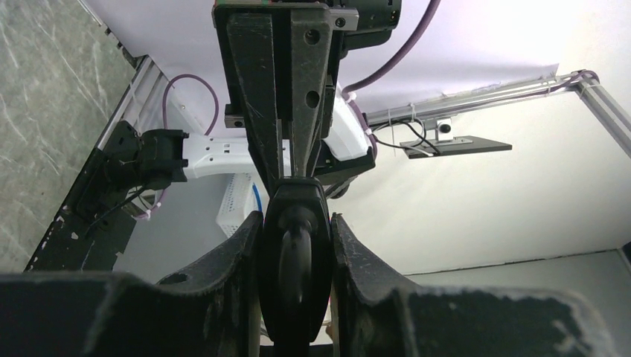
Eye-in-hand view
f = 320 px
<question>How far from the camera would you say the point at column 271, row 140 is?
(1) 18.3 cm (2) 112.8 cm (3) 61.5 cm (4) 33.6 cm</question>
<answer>(1)</answer>
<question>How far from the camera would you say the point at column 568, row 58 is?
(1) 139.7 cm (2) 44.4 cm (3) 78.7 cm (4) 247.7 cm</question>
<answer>(3)</answer>
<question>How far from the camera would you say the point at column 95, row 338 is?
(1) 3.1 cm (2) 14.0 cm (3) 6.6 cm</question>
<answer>(1)</answer>
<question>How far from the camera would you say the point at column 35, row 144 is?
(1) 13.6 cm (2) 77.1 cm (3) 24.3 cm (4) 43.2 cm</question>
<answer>(4)</answer>
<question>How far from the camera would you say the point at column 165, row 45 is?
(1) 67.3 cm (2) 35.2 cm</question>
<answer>(1)</answer>
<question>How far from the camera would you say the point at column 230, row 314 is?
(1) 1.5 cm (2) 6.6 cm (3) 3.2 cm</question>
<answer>(2)</answer>
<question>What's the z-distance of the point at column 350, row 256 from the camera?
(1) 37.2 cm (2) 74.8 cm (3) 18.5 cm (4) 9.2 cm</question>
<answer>(4)</answer>
